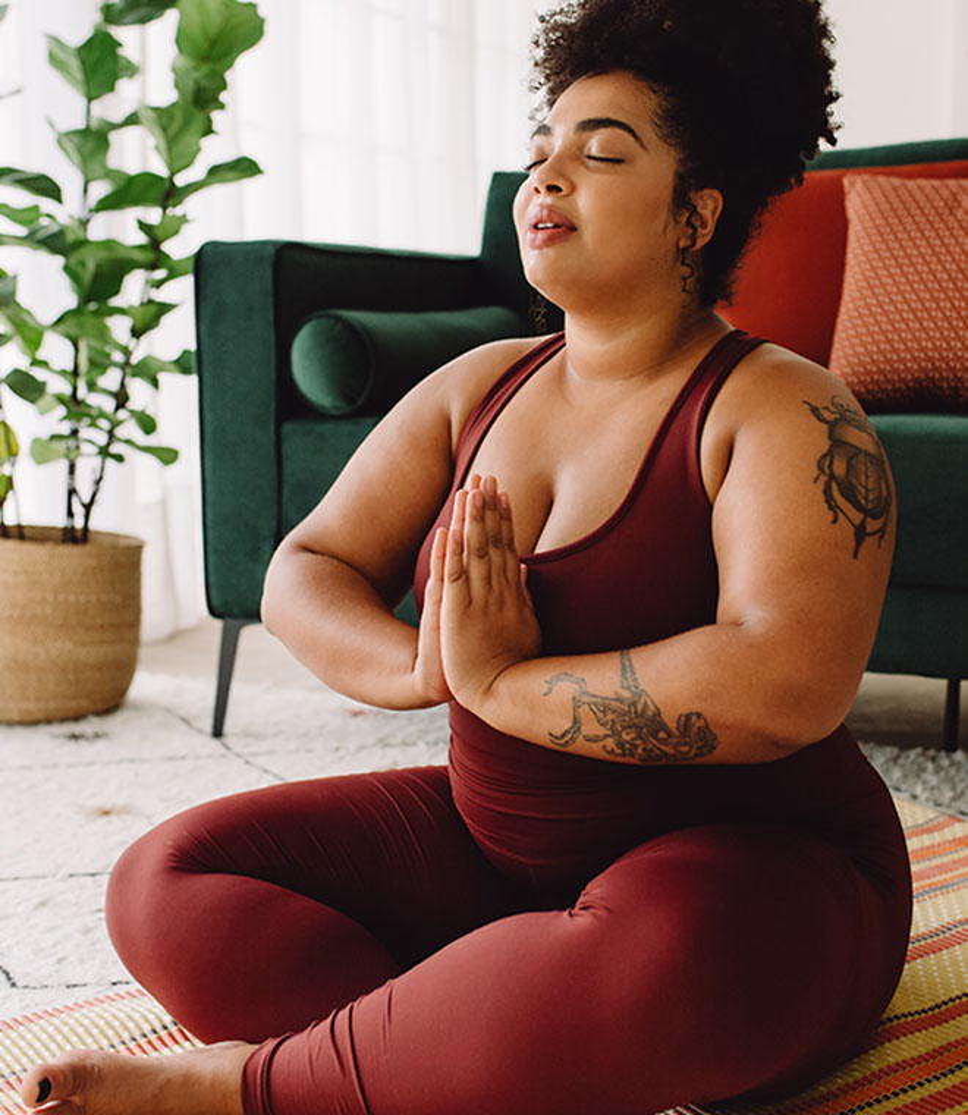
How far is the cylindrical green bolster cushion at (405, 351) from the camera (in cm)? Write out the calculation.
Edge pixels: (293, 337), (529, 333)
True span ≈ 37.0 cm
Span in pixels = √((529 − 293)² + (337 − 333)²) = 236 px
Focal length ≈ 1310 px
Depth = focal length × true span ÷ span in pixels = 1310 × 37.0 ÷ 236 = 205.4 cm
